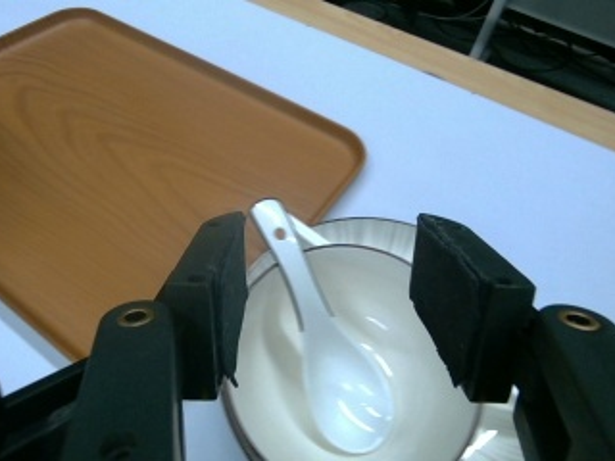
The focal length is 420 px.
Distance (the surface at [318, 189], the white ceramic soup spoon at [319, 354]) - 15.1 cm
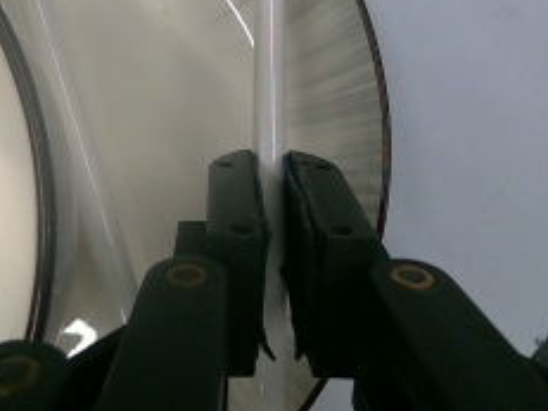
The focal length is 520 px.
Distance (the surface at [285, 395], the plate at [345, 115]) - 6.1 cm
